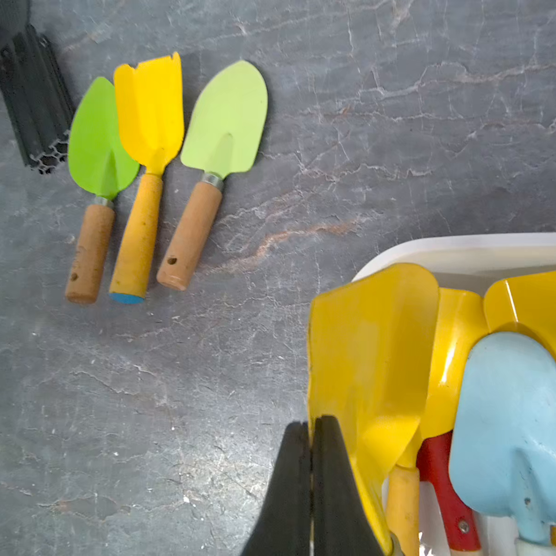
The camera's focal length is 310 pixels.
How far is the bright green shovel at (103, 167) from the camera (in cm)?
27.9
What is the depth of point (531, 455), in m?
0.167
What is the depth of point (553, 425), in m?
0.162
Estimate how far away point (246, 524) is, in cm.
22.1
